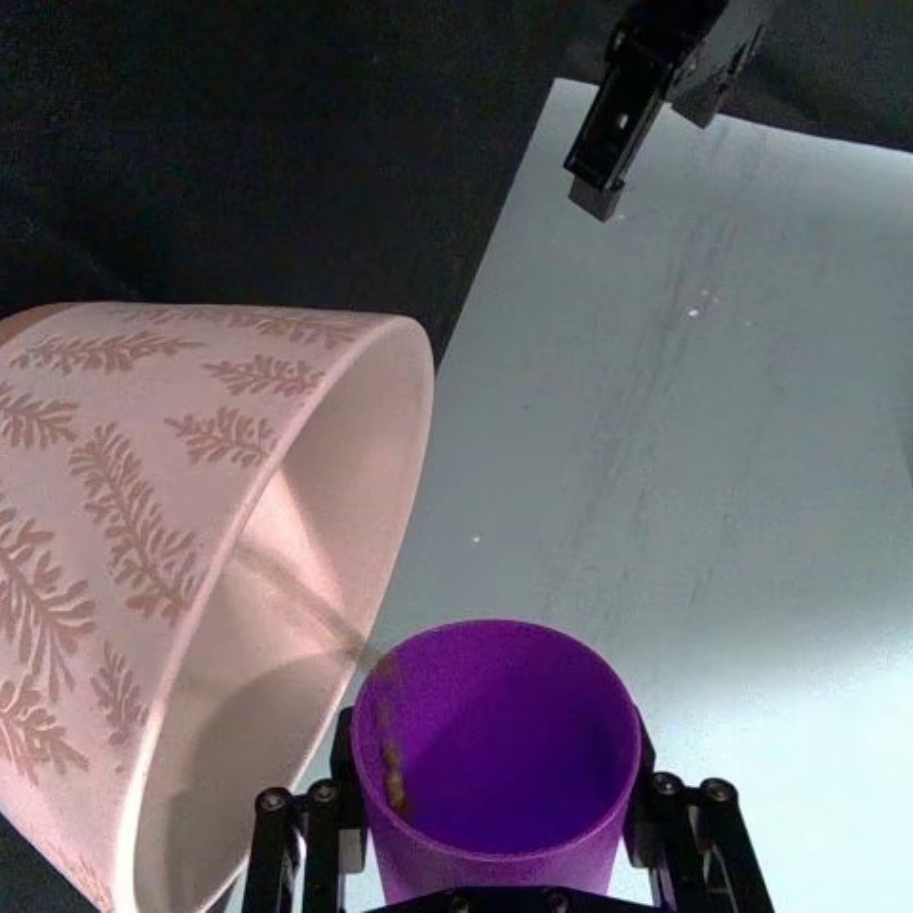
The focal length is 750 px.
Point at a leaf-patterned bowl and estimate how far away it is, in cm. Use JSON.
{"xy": [56, 493], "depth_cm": 11.5}
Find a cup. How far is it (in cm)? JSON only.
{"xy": [497, 752], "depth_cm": 16.5}
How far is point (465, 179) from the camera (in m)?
0.440
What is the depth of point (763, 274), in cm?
82.7
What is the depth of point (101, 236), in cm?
16.9
